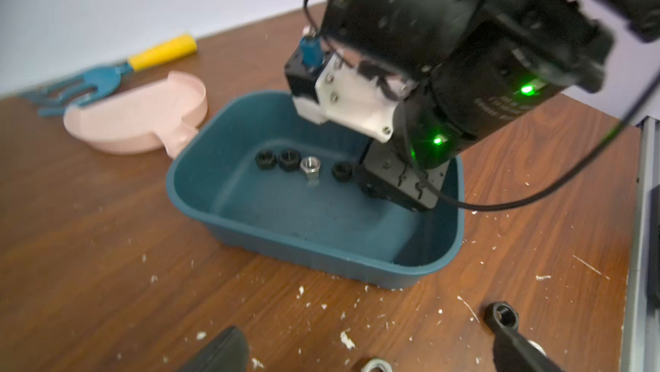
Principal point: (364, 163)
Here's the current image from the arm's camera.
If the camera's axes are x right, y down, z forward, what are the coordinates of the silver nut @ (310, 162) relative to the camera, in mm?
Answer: (-65, -26, 303)
